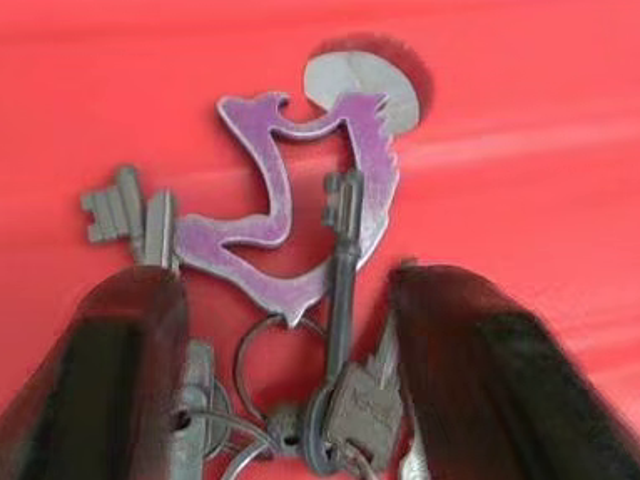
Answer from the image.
> Estimate the real-world distance between the keys located at [278, 313] and the surface at [538, 163]. Answer in a sentence.
It comes to 6.8 centimeters.
> Is the surface at [634, 119] in excess of 8 centimeters from the lens? Return a boolean.
true
> Report the depth value at the keys located at [278, 313]. Answer in a sentence.
It's roughly 12.3 centimeters from the lens.
> How far off is the surface at [12, 109] from whoever took this picture? Answer in a sentence.
It's roughly 13.1 centimeters from the lens.
> Report the point-to-point distance between the surface at [12, 109] and the surface at [634, 119]. Tell me briefly.
13.7 centimeters
> Not the pixel distance, the real one: how far is the surface at [231, 316] from the surface at [607, 94]? Answer in a sentence.
My estimate is 10.4 centimeters.
